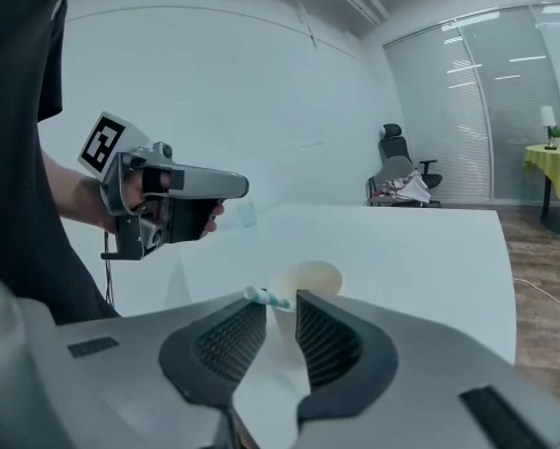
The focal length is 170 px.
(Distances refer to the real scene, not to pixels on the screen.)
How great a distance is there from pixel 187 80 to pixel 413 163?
2.68 m

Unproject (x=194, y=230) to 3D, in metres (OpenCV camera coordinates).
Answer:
(-0.107, 0.009, 0.205)

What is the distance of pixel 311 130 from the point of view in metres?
1.15

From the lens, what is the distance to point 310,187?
1.21 meters

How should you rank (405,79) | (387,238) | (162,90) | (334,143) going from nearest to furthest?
(387,238)
(162,90)
(334,143)
(405,79)

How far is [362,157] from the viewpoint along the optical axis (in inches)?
62.77

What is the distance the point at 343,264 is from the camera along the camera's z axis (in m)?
0.35

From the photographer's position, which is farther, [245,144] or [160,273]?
[245,144]

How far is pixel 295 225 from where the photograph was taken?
629 millimetres

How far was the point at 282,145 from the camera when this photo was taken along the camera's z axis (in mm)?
1018

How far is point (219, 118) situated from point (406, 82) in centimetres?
244.7

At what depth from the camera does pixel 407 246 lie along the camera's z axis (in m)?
0.33

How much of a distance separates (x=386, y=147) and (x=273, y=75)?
5.456ft

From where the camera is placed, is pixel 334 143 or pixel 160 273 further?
pixel 334 143

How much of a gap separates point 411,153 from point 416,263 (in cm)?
247.0

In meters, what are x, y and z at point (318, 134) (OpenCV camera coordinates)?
(0.301, -0.691, 1.196)

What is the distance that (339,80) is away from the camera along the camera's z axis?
1284 mm
